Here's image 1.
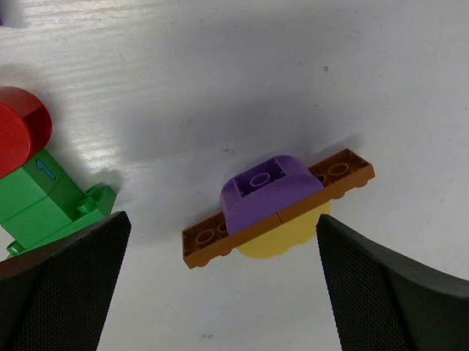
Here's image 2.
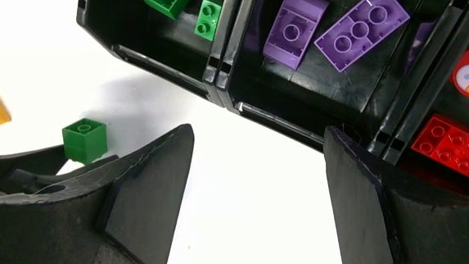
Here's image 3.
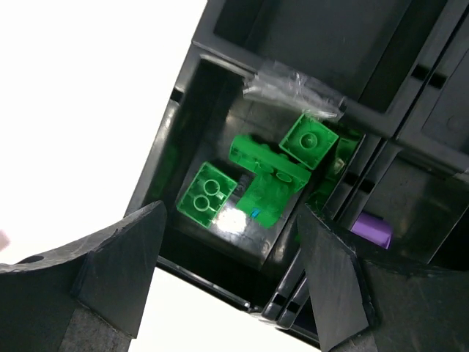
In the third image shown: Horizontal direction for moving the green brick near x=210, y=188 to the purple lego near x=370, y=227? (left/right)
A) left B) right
B) right

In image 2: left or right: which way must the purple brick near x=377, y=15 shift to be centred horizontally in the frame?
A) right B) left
B) left

